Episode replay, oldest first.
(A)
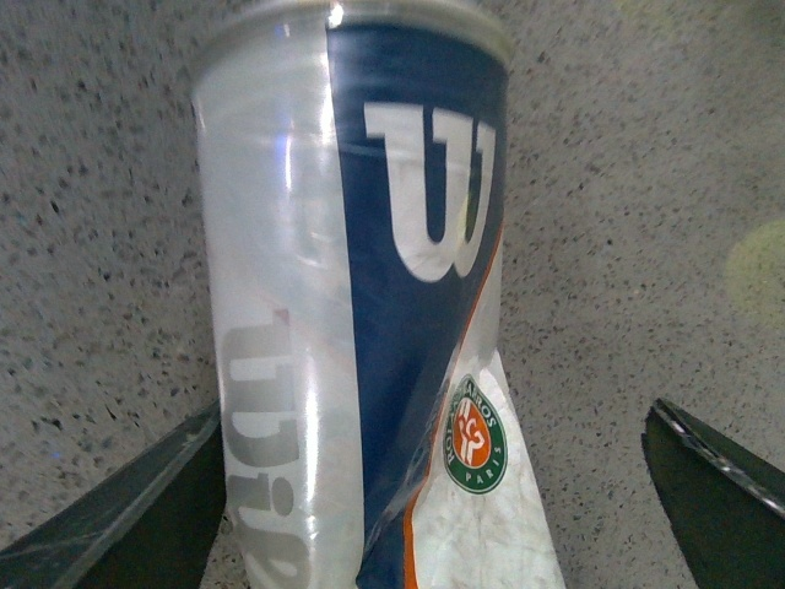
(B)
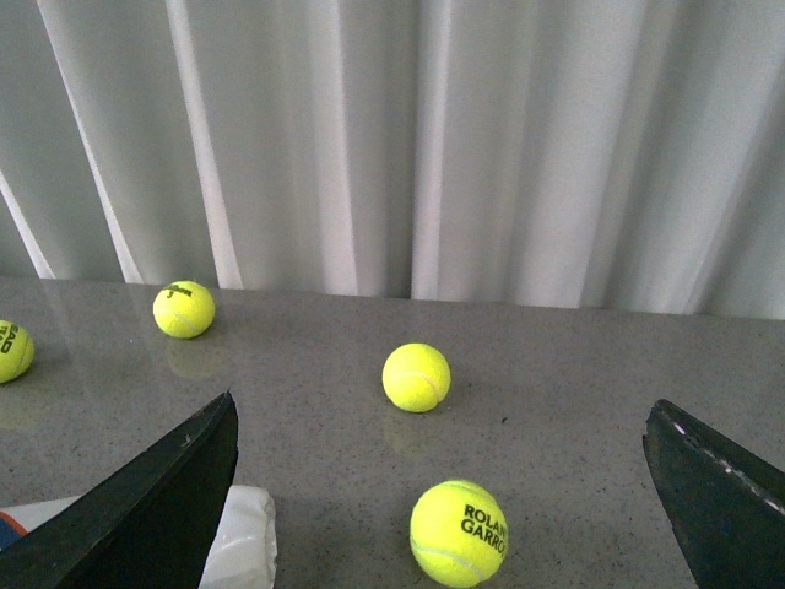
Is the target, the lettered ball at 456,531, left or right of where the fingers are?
Right
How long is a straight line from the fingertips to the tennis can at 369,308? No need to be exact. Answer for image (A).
36 mm
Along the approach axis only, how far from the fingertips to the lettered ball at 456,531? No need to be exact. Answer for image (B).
124 mm
